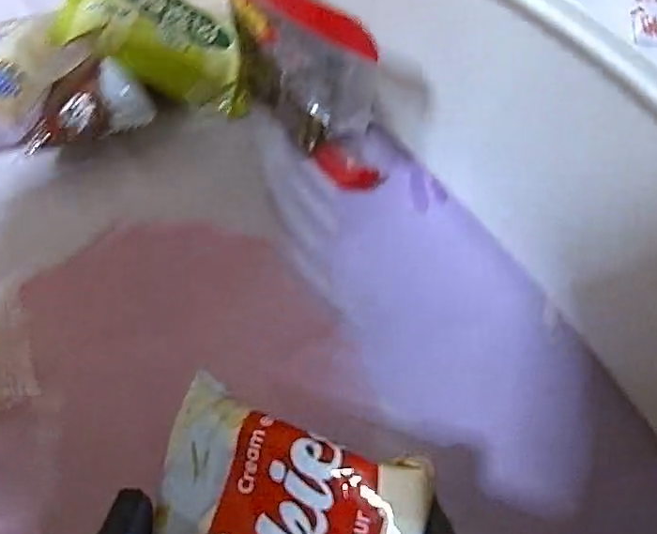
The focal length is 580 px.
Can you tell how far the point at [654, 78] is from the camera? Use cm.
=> It's about 7.6 centimeters away.
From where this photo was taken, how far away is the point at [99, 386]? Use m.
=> That's 0.149 meters.
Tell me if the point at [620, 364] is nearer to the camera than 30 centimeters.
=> Yes.
